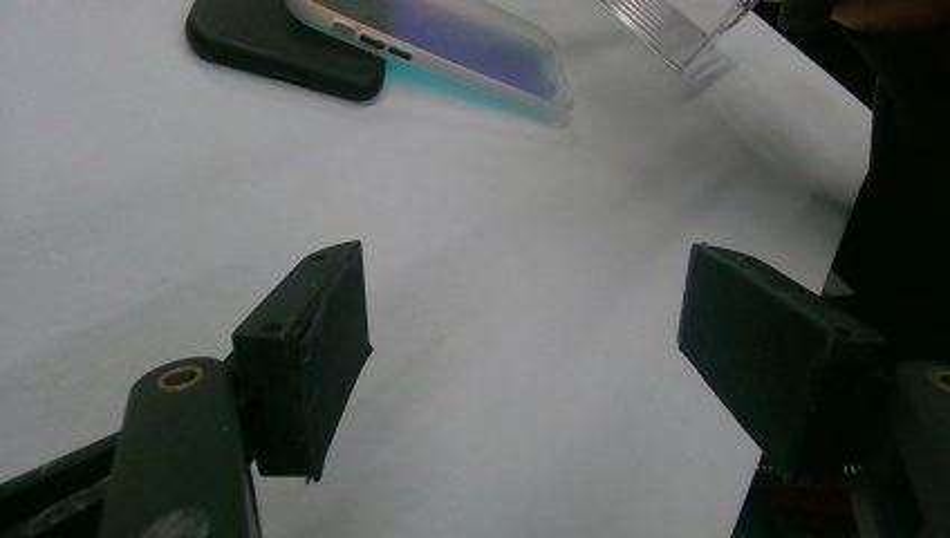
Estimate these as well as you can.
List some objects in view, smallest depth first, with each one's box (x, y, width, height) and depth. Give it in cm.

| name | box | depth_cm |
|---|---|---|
| black phone case | [186, 0, 199, 101] | 19.5 |
| translucent phone case | [287, 0, 284, 123] | 25.7 |

